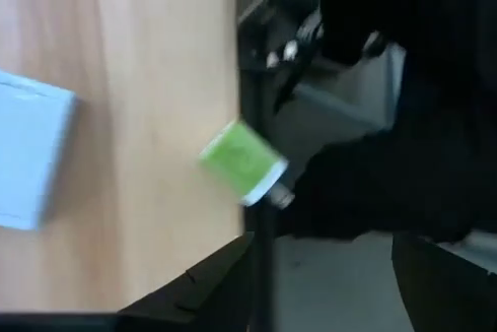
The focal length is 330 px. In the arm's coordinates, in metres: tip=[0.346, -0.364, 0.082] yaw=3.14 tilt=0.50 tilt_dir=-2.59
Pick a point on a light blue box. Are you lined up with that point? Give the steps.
Light blue box: pixel (11, 144)
Where the gripper would land: (253, 206)
Offset right in the picture: about -0.103 m
Offset up in the picture: about 0.034 m
Picture right, in the arm's axes = (cos(yaw), sin(yaw)) = (cos(3.14), sin(3.14)) = (-1.000, 0.002)
Picture up, in the arm's axes = (-sin(yaw), cos(yaw)) = (-0.002, -1.000)
Move = offset right * picture right + offset up * picture up = -0.103 * (-1.000, 0.002) + 0.034 * (-0.002, -1.000) = (0.103, -0.034) m
Goal = tip + move = (0.346, -0.364) + (0.103, -0.034) = (0.449, -0.398) m
Length of the move = sqrt(0.103^2 + (-0.034)^2) = 0.108 m
Lined up (within 0.02 m)? 0.108 >= 0.02, so no
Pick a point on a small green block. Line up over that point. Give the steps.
Small green block: pixel (239, 160)
Where the gripper would land: (253, 206)
Offset right in the picture: about -0.013 m
Offset up in the picture: about 0.027 m
Picture right, in the arm's axes = (cos(yaw), sin(yaw)) = (cos(3.14), sin(3.14)) = (-1.000, 0.002)
Picture up, in the arm's axes = (-sin(yaw), cos(yaw)) = (-0.002, -1.000)
Move = offset right * picture right + offset up * picture up = -0.013 * (-1.000, 0.002) + 0.027 * (-0.002, -1.000) = (0.013, -0.027) m
Goal = tip + move = (0.346, -0.364) + (0.013, -0.027) = (0.359, -0.391) m
Length of the move = sqrt(0.013^2 + (-0.027)^2) = 0.030 m
Lined up before moving (within 0.02 m)? 0.030 >= 0.02, so no
